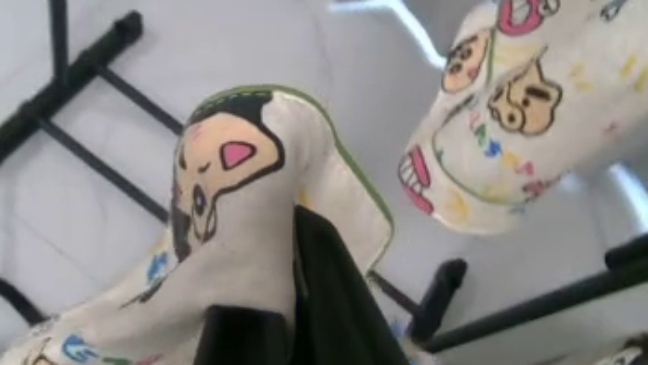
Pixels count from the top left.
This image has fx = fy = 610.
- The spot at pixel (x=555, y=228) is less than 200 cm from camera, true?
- Yes
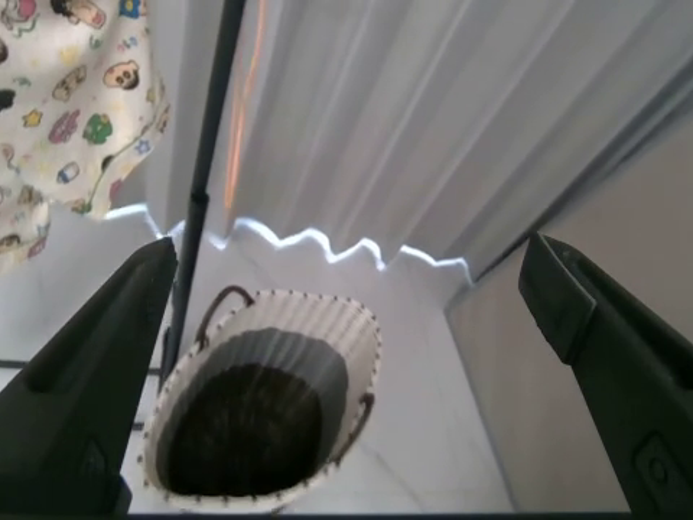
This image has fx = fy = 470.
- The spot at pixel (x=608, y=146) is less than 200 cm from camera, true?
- Yes
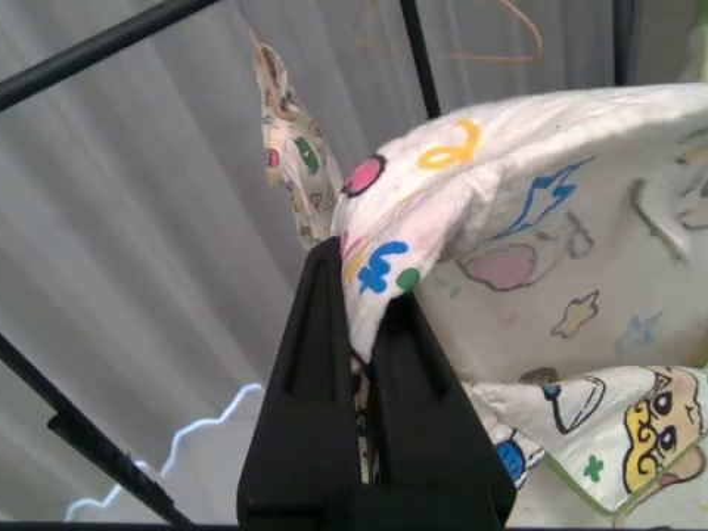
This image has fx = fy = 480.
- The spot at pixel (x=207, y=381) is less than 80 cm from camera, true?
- No
